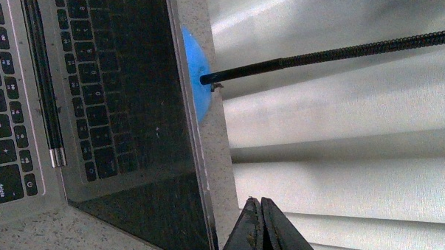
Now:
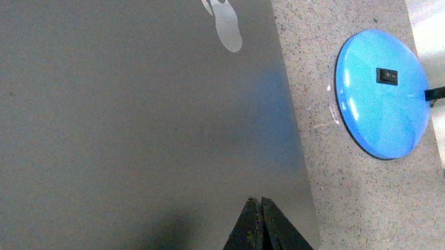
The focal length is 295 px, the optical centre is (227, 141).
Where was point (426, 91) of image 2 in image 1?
[203, 76]
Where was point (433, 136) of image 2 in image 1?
[222, 120]
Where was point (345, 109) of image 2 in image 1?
hidden
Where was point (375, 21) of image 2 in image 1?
hidden
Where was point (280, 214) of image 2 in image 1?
on the gripper
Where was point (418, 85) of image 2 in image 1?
[196, 70]
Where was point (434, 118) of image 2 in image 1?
[225, 104]
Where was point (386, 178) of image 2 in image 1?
hidden
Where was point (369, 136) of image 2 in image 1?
hidden
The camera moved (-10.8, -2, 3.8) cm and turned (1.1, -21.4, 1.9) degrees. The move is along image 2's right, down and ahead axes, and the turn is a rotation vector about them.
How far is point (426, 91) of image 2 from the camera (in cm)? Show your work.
Match in image 1: (203, 76)
Lens distortion: small
Corrected for the turn = (203, 76) rotated by (-1.1, 21.4, -1.9) degrees = (313, 79)
Disparity in x = 313 - 426 = -113 px
Pixels from centre = 313 - 227 = 86 px
Depth = (focal length * move right - pixels from centre * move ahead) / disparity = (295 * (-10.8) - 86 * 3.8) / (-113) = (-3186 - 326.8) / (-113) = -3512.8 / (-113) = 31.1 cm
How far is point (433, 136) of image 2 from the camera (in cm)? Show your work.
Match in image 1: (222, 120)
Lens distortion: small
Corrected for the turn = (222, 120) rotated by (-1.1, 21.4, -1.9) degrees = (336, 123)
Disparity in x = 336 - 433 = -97 px
Pixels from centre = 336 - 227 = 109 px
Depth = (focal length * move right - pixels from centre * move ahead) / disparity = (295 * (-10.8) - 109 * 3.8) / (-97) = (-3186 - 414.2) / (-97) = -3600.2 / (-97) = 37.1 cm
